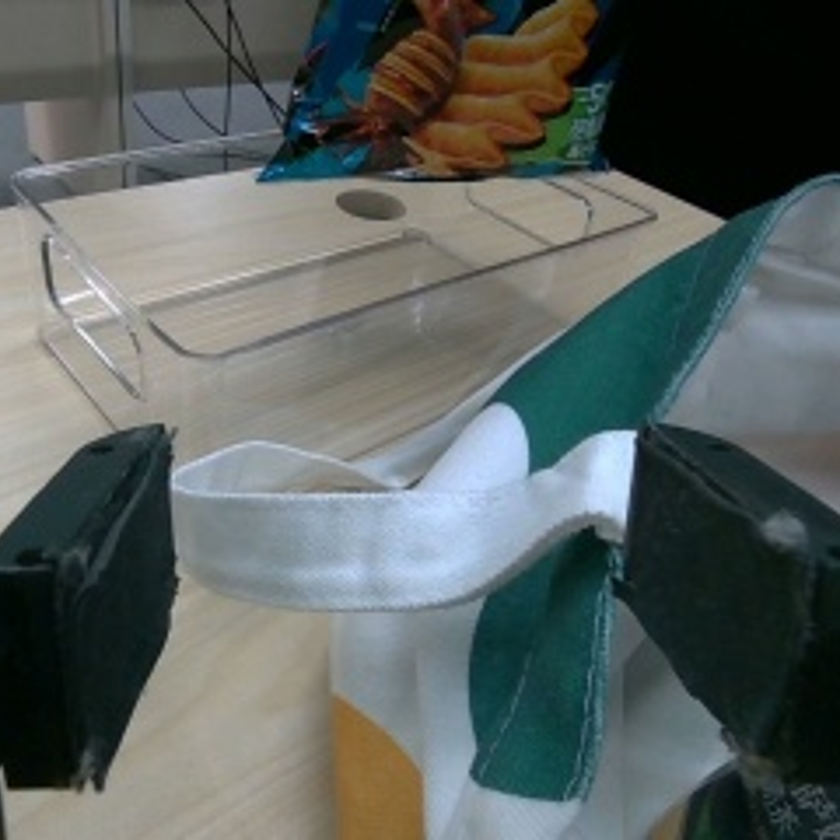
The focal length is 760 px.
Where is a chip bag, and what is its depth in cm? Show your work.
Position in the image: (449, 89)
Edge pixels: (295, 91), (607, 91)
Apparent span = 607 - 295 = 312 px
Actual span: about 13.0 cm
Distance from the camera = focal length * actual span / apparent span = 760 * 13.0 / 312 = 31.7 cm
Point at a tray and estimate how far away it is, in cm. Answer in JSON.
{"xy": [190, 267], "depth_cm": 42.4}
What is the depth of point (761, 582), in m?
0.07
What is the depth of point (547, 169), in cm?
33.2
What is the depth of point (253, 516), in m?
0.16
